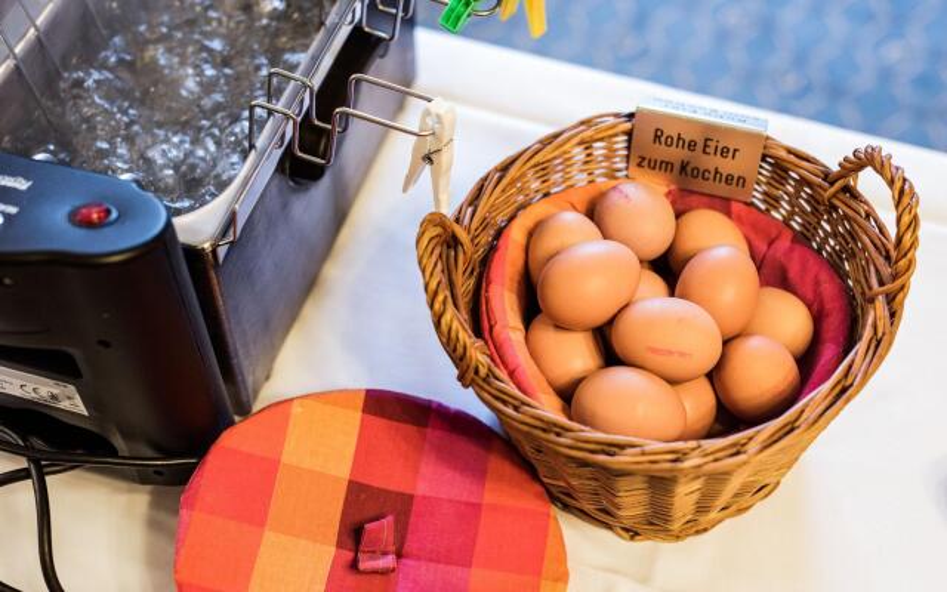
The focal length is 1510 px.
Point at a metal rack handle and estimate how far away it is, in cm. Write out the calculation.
Position in the image: (336, 116)
Opposite edges: (250, 123), (432, 99)
Apparent size = √((432 - 250)² + (123 - 99)²) = 184 px
Physical size ≈ 10.3 cm
Distance = focal length · physical size / apparent size = 1510 · 10.3 / 184 = 84.5 cm
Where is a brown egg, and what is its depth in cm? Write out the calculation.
Position in the image: (668, 338)
Opposite edges: (613, 326), (719, 350)
Apparent size = √((719 - 613)² + (350 - 326)²) = 109 px
Physical size ≈ 5.9 cm
Distance = focal length · physical size / apparent size = 1510 · 5.9 / 109 = 81.7 cm
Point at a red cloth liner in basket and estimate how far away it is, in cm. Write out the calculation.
Position in the image: (765, 253)
Opposite edges: (484, 289), (842, 283)
Apparent size = √((842 - 484)² + (289 - 283)²) = 358 px
Physical size ≈ 20.4 cm
Distance = focal length · physical size / apparent size = 1510 · 20.4 / 358 = 86.0 cm
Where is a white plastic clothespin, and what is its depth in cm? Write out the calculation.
Position in the image: (435, 151)
Opposite edges: (434, 207), (438, 98)
Apparent size = √((438 - 434)² + (207 - 98)²) = 109 px
Physical size ≈ 5.9 cm
Distance = focal length · physical size / apparent size = 1510 · 5.9 / 109 = 81.7 cm
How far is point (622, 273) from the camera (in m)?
0.835
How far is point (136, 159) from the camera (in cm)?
90.5
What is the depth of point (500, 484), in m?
0.849
